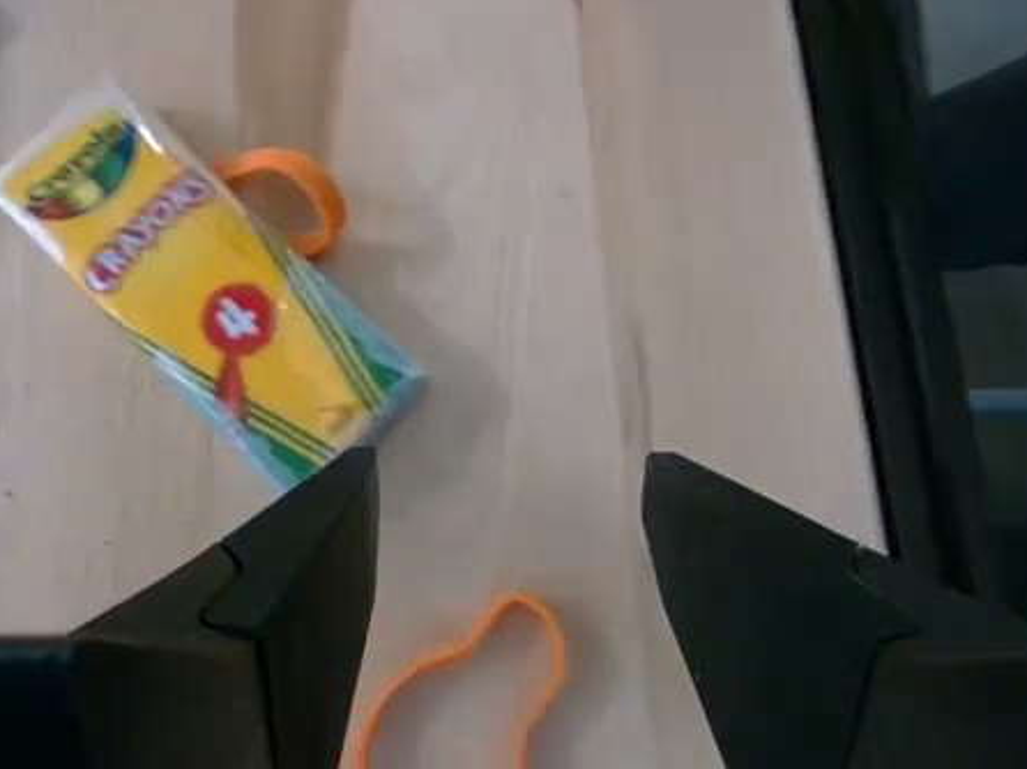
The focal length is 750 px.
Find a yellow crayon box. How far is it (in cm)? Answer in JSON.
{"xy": [300, 378], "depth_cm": 14.9}
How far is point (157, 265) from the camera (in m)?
0.154
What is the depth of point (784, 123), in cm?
17.2
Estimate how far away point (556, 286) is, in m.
0.167
